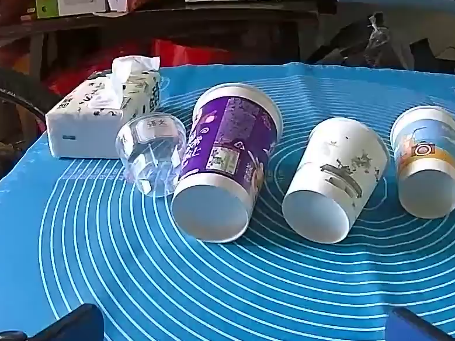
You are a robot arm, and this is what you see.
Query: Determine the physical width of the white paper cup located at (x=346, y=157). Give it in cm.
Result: 5.4 cm
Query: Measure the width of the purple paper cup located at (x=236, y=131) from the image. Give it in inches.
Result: 2.3 in
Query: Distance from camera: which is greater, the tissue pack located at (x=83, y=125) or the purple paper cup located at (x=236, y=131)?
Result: The tissue pack
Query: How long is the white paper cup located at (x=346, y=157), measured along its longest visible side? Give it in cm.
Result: 9.3 cm
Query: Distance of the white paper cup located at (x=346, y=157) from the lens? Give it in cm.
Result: 29.3 cm
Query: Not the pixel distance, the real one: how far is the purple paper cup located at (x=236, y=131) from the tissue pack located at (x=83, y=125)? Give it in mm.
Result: 165 mm
